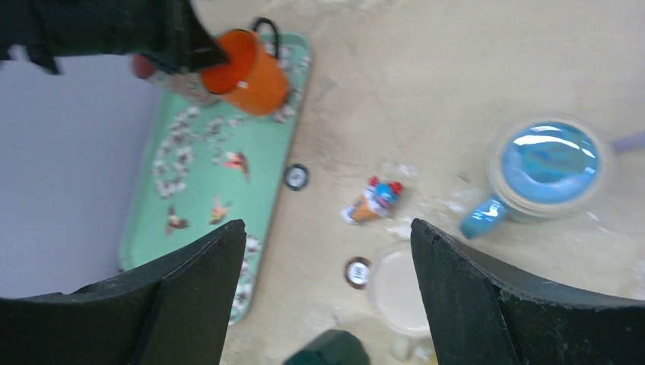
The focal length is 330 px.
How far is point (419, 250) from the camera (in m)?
0.14
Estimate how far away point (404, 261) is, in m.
0.26
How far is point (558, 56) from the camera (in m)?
0.35
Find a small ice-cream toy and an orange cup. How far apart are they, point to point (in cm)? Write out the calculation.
Small ice-cream toy: pixel (375, 203), depth ≈ 38.5 cm
Orange cup: pixel (247, 81), depth ≈ 39.8 cm
Gap across the image ≈ 21.1 cm
Depth gap = 39.8 - 38.5 = 1.3 cm
Total distance = √(gap across the image² + depth gap²) = √(21.1² + 1.3²) = 21.1 cm
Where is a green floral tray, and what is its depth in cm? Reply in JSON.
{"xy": [218, 148], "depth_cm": 54.7}
